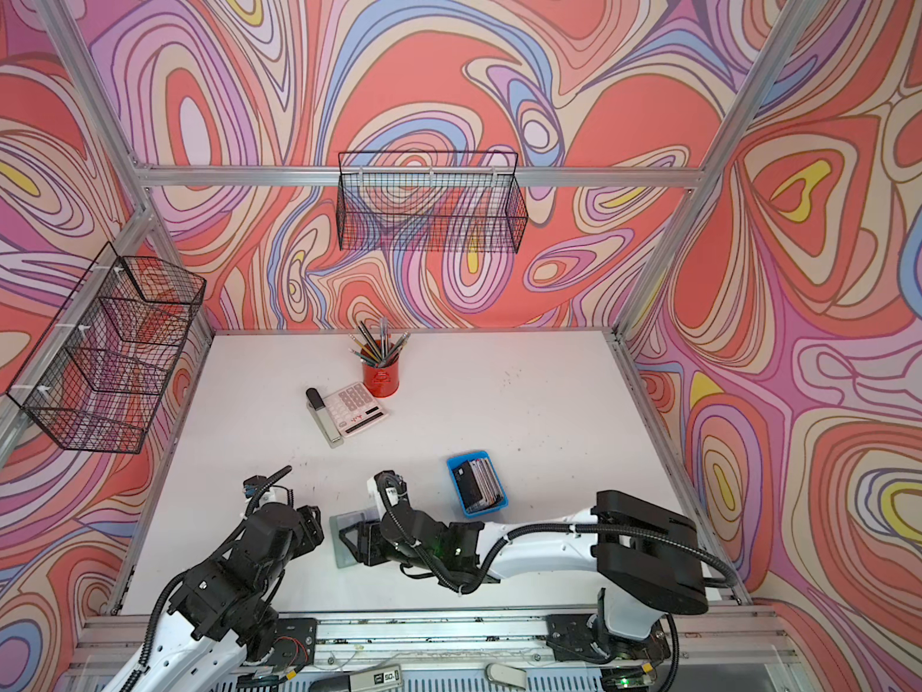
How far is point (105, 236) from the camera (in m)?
0.851
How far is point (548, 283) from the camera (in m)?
1.179
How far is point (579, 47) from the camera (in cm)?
78.7
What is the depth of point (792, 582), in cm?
73.8
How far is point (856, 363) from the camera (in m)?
0.636
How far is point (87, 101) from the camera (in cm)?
79.0
